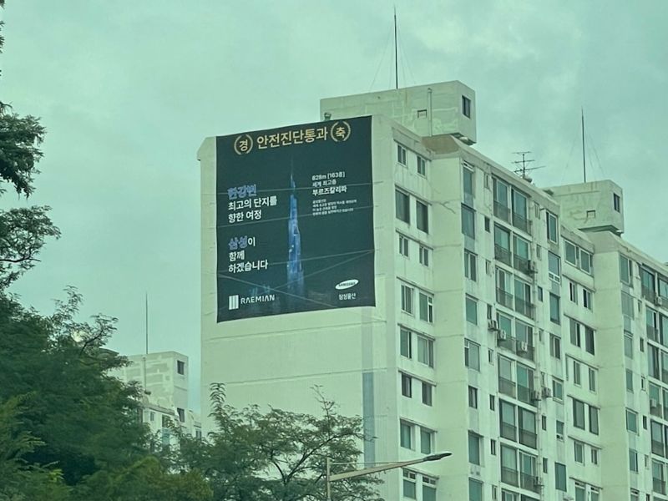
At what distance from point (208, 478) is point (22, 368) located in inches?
517

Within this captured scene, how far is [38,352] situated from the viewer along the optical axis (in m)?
60.7

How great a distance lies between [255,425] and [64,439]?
56.1 feet

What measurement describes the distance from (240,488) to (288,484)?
1.79 metres

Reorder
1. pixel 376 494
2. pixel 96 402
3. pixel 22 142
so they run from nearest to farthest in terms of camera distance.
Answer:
pixel 22 142
pixel 96 402
pixel 376 494

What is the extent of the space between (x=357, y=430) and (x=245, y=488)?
6603 millimetres

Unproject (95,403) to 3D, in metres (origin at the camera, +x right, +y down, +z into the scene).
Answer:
(-7.19, 4.62, 62.09)

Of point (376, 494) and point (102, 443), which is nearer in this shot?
point (102, 443)

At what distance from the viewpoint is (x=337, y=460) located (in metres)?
72.7

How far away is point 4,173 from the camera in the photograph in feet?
173

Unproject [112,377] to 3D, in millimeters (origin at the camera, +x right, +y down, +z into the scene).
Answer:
(-7419, 4261, 68875)

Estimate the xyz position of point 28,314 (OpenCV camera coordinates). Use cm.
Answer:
(-940, 197, 6341)

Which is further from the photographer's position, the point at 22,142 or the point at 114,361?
the point at 114,361

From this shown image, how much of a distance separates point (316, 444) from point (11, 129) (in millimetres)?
23760

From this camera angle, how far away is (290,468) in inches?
2899

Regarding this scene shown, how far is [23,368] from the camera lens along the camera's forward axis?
194ft

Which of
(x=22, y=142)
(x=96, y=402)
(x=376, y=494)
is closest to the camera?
(x=22, y=142)

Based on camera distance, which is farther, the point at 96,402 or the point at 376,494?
the point at 376,494

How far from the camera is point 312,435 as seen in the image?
241 ft

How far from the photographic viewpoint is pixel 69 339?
6450 cm

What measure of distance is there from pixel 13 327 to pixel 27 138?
10.1 metres

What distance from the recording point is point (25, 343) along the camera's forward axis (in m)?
60.7

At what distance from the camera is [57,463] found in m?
58.9
